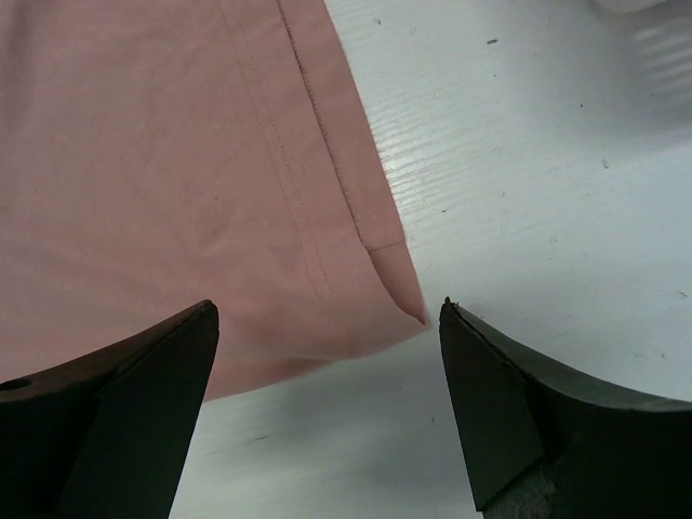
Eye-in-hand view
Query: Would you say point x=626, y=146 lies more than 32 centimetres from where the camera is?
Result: no
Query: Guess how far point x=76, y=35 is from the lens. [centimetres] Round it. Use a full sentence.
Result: Point x=76, y=35 has a depth from the camera of 20 centimetres.
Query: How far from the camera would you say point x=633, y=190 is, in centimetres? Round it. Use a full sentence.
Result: The distance between the lens and point x=633, y=190 is 18 centimetres.
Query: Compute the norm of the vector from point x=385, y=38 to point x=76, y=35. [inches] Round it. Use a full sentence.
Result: Point x=76, y=35 lies at a distance from point x=385, y=38 of about 6 inches.
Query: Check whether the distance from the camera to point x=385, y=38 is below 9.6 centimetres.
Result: no
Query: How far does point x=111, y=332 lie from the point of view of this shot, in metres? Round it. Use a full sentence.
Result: Point x=111, y=332 sits 0.20 metres from the camera.
